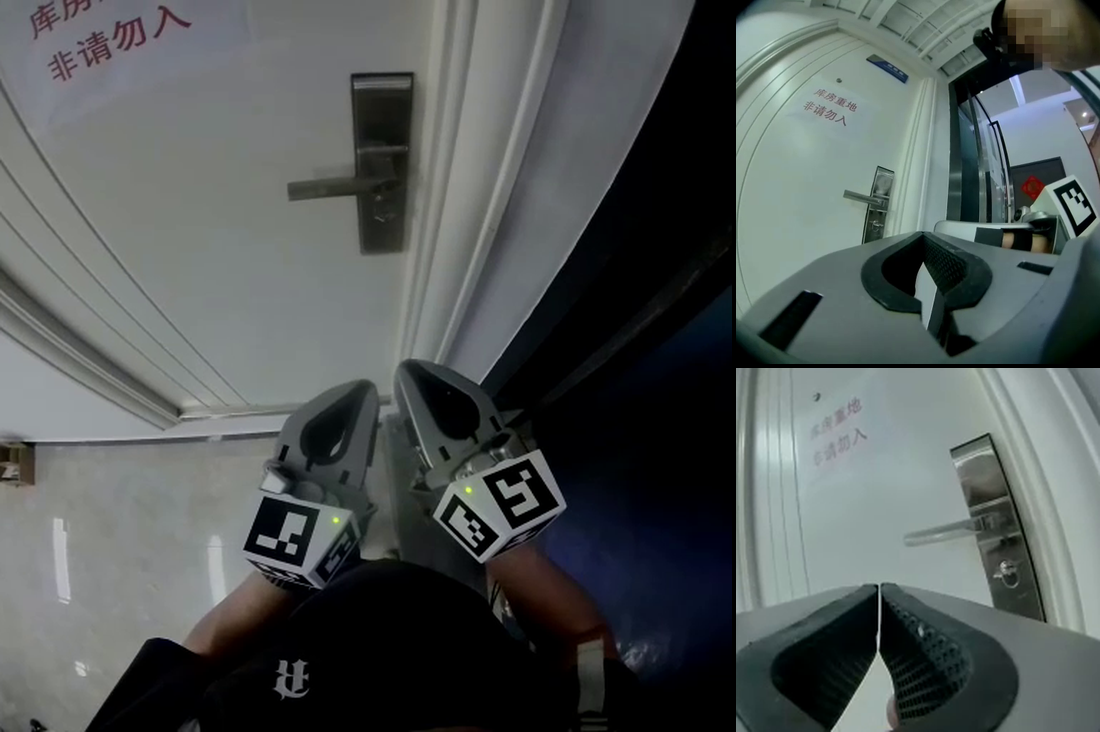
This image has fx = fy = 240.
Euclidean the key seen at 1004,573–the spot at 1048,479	139 mm
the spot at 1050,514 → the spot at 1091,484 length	60 mm
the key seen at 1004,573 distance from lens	348 mm
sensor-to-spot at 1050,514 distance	287 mm
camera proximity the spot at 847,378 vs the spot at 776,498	The spot at 847,378
